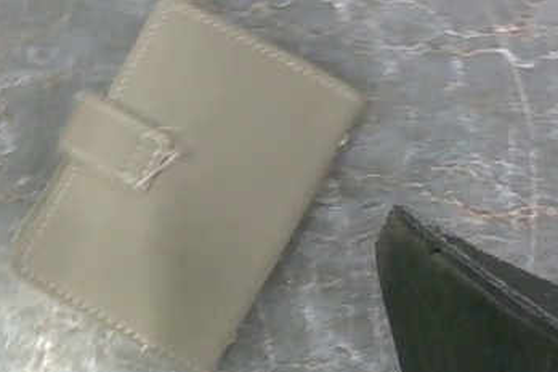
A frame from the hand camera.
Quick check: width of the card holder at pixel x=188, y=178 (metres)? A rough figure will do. 0.08 metres
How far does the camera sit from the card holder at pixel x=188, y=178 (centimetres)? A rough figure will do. 22 centimetres
